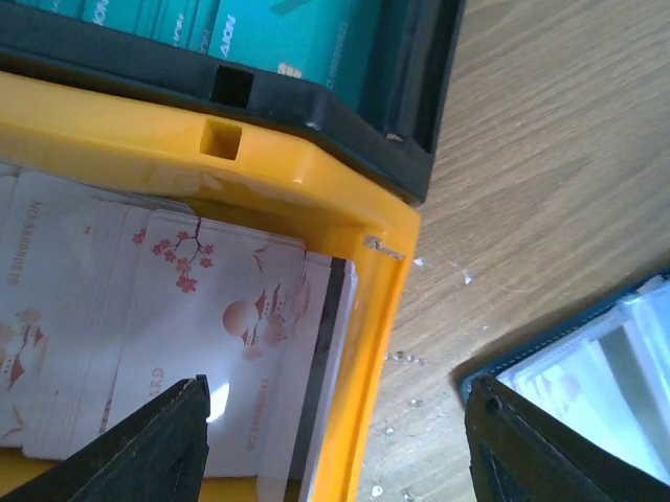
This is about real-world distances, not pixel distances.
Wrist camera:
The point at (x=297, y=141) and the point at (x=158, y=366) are 4 in apart.
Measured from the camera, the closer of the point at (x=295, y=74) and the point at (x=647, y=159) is the point at (x=295, y=74).
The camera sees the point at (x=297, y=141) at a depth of 3 in.
